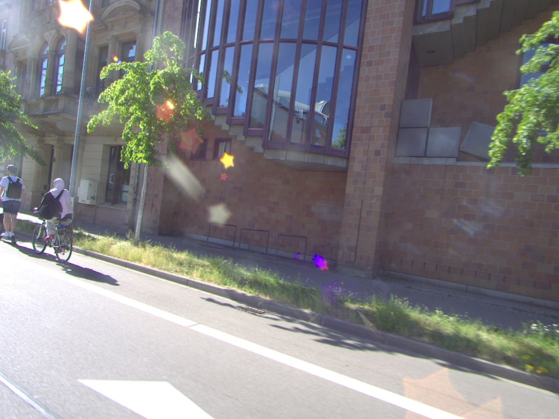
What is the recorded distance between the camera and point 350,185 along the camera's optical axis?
9854 millimetres

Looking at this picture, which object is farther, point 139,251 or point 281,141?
point 281,141

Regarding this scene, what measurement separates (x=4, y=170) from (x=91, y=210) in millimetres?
9607

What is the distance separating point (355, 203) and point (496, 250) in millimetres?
3629

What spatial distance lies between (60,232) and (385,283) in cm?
804

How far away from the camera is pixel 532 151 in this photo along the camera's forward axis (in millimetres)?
6133

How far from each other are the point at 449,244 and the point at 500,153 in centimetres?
440

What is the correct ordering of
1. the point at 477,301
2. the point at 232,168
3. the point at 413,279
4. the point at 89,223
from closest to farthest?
the point at 477,301 → the point at 413,279 → the point at 232,168 → the point at 89,223

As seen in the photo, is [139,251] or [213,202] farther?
[213,202]

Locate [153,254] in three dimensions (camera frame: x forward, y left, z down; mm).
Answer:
(8553, 3209, 1095)

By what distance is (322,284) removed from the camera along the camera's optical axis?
8.17 m

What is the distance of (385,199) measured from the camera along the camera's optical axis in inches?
389

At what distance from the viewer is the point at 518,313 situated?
776 cm

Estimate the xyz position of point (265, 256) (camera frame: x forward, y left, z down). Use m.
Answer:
(11.47, 0.49, 1.51)

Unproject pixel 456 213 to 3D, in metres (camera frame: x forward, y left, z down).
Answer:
(9.49, -4.70, 0.11)

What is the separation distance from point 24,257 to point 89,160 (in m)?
9.17

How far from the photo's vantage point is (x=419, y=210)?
9.93 metres

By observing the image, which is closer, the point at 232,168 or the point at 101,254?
the point at 101,254

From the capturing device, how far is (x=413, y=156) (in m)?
10.1

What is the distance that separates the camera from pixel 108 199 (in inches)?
602

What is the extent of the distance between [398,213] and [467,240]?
1.83m

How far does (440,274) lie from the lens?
9572 millimetres

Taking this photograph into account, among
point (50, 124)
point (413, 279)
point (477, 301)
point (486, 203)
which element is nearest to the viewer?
point (477, 301)
